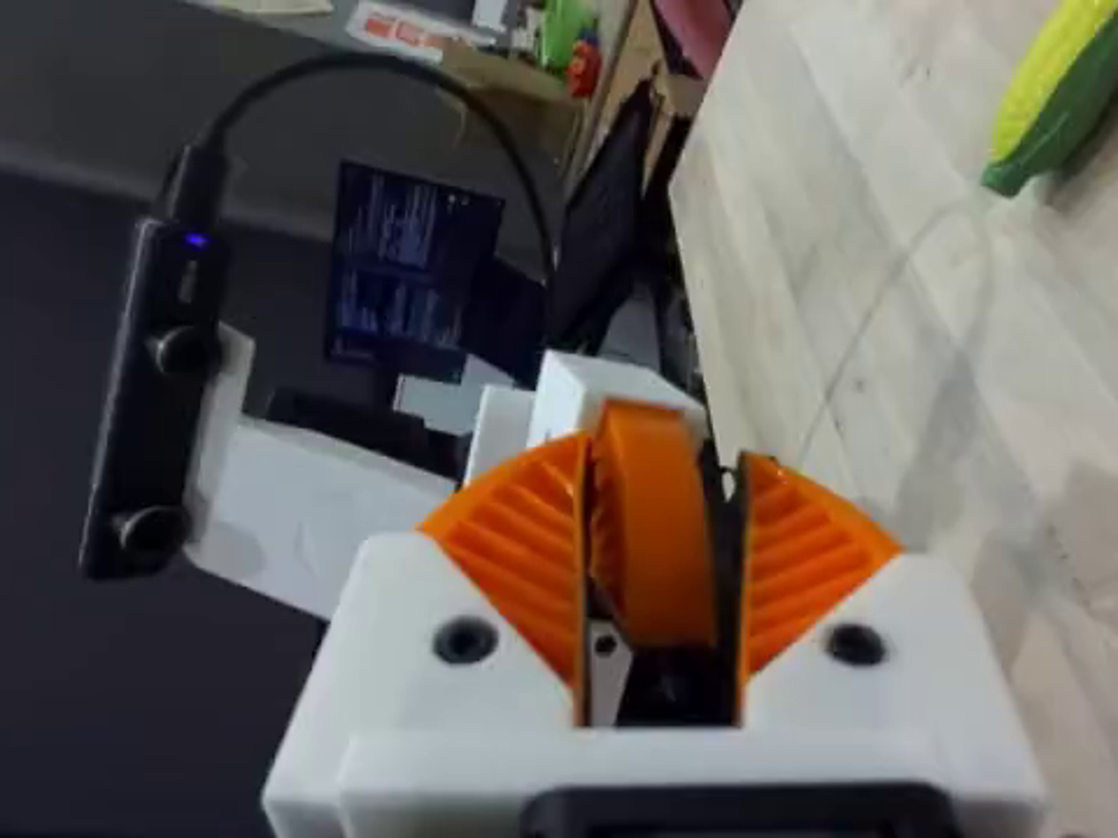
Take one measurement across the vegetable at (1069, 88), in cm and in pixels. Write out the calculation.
Actual size ~ 3.5 cm
Edge pixels: (1021, 59), (1107, 111)
Size in the image = sqrt((1107 - 1021)**2 + (111 - 59)**2) = 100 px
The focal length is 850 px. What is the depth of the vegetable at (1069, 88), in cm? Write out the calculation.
Depth = focal length * actual size / size in the image = 850 * 3.5 / 100 = 29.8 cm
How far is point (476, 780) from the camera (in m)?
0.101
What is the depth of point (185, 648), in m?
2.009
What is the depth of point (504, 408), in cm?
27.3
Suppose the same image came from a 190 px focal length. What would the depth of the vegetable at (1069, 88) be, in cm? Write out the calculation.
Depth = focal length * actual size / size in the image = 190 * 3.5 / 100 = 6.7 cm
